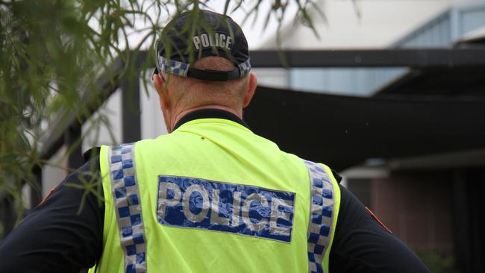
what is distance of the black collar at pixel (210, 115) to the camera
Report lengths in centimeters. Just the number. 254.8
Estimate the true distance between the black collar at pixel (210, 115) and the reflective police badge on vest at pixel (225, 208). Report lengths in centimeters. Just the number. 21.6
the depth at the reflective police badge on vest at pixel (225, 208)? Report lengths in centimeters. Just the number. 243.0
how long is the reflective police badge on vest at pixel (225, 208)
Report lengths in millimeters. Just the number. 259
